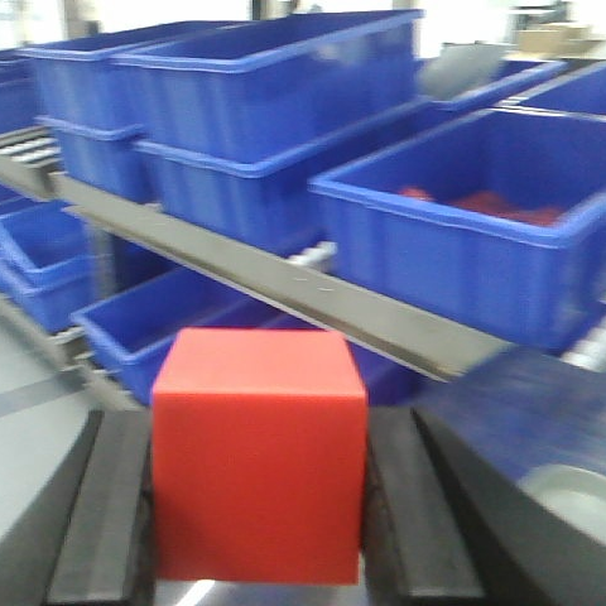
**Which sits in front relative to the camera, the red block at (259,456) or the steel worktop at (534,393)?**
The red block

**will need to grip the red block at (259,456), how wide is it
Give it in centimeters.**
About 3.5 centimetres

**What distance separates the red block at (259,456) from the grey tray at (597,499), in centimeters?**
About 45.9 centimetres

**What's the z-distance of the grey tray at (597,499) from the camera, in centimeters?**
About 46.2 centimetres

